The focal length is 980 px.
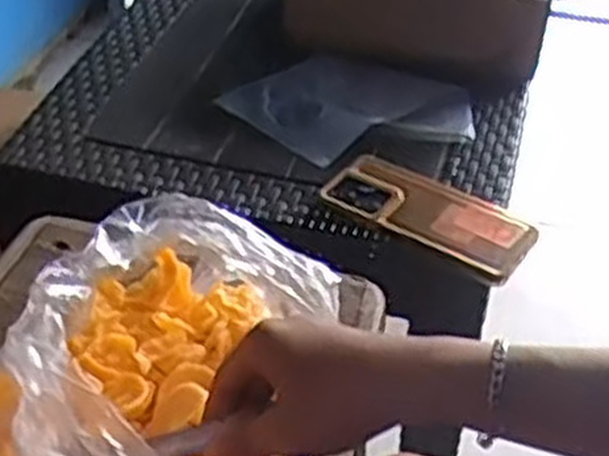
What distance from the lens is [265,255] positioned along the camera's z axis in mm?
620

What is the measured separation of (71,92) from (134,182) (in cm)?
16.1

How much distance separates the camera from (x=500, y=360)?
1.450 ft

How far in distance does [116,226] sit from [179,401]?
0.112 metres

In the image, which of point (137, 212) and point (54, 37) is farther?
point (54, 37)

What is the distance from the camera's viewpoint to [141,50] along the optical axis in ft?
3.250

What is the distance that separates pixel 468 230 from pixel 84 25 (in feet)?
3.833

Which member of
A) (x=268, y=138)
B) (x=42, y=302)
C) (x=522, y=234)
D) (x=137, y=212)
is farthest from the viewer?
(x=268, y=138)

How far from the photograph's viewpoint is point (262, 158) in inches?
33.53

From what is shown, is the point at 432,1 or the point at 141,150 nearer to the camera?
the point at 141,150

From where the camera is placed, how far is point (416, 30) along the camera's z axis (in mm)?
990

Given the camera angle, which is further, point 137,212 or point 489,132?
point 489,132

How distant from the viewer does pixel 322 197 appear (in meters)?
0.797

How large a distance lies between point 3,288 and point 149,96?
29.7 centimetres

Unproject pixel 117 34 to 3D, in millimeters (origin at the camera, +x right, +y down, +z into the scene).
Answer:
(-192, -198, 1015)

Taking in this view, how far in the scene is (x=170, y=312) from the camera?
666mm

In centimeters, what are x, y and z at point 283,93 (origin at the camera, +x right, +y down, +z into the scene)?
(-2.0, -12.6, 91.9)

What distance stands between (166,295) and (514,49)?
0.471 meters

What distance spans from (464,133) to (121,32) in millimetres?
377

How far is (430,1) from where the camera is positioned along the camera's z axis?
95.9 centimetres

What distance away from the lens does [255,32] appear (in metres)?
0.982

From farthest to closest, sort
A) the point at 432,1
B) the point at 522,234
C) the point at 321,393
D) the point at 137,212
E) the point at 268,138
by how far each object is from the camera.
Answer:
1. the point at 432,1
2. the point at 268,138
3. the point at 522,234
4. the point at 137,212
5. the point at 321,393

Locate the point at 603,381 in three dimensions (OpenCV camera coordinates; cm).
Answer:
(13.5, 7.0, 43.6)
